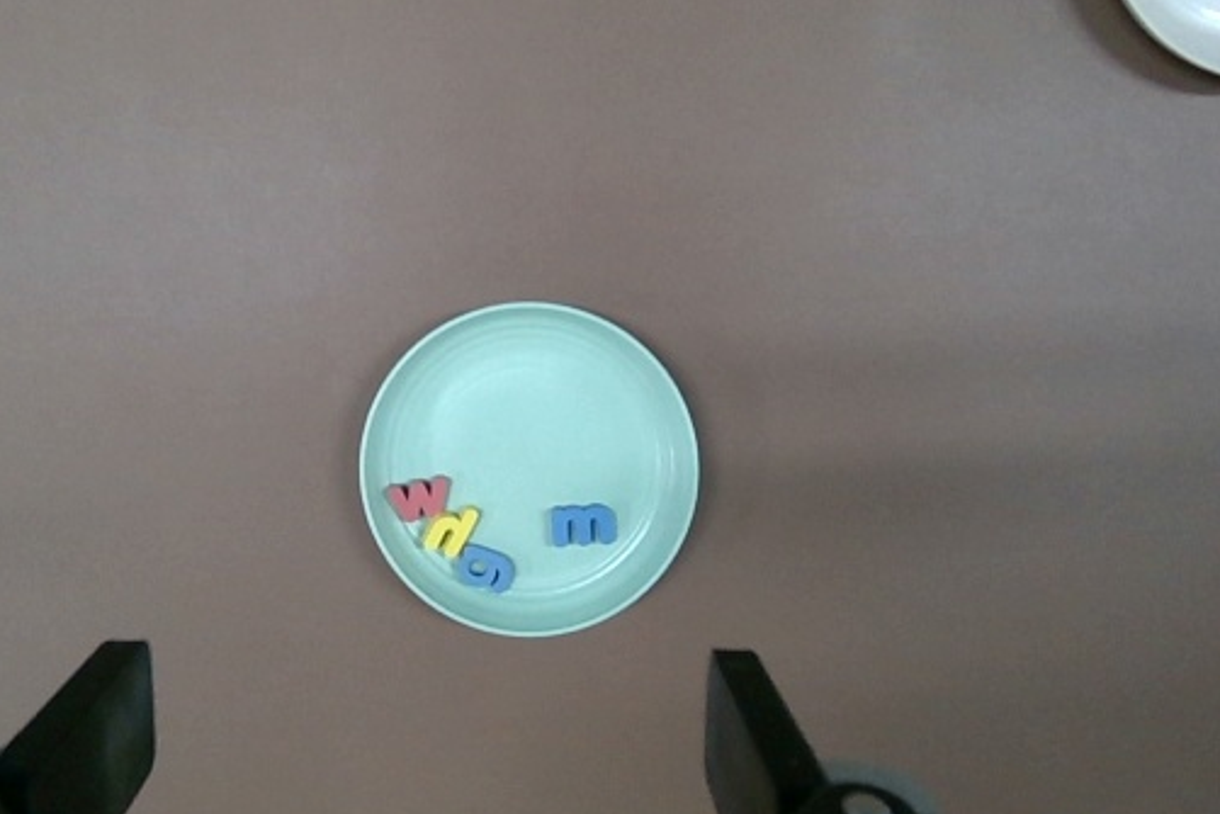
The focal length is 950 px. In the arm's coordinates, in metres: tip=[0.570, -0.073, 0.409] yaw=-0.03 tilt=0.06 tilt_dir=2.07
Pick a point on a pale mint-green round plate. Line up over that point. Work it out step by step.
Pale mint-green round plate: pixel (540, 404)
Spot straight below the gripper: (496, 418)
Gap right in the picture ≈ 0.027 m
Gap up in the picture ≈ 0.008 m
Picture right, in the arm's axes = (cos(yaw), sin(yaw)) = (cos(-0.03), sin(-0.03)) = (1.000, -0.030)
Picture up, in the arm's axes = (-sin(yaw), cos(yaw)) = (0.030, 1.000)
Move = gap right * picture right + gap up * picture up = 0.027 * (1.000, -0.030) + 0.008 * (0.030, 1.000) = (0.027, 0.007) m
New position = tip + move = (0.570, -0.073) + (0.027, 0.007) = (0.597, -0.066) m
Distance to move = sqrt(0.027^2 + 0.007^2) = 0.028 m
Lined up already (within 0.02 m)? 0.028 >= 0.02, so no
